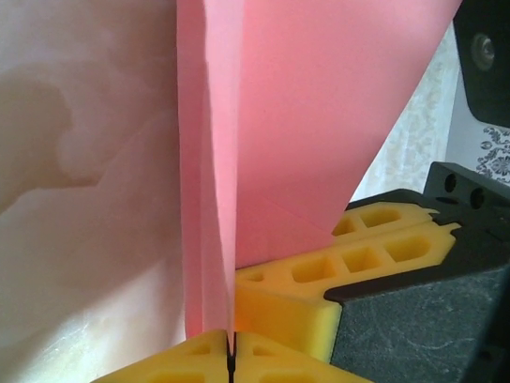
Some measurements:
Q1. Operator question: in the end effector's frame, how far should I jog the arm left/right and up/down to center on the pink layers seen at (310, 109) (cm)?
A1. The alignment correction needed for the pink layers seen at (310, 109) in the end effector's frame is 2 cm to the right and 5 cm up.

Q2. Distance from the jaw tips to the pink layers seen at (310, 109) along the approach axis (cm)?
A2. Only counting the approach direction, the pink layers seen at (310, 109) is forward of the fingertip plane by 3 cm.

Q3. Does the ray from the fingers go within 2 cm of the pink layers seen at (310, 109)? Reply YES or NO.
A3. NO

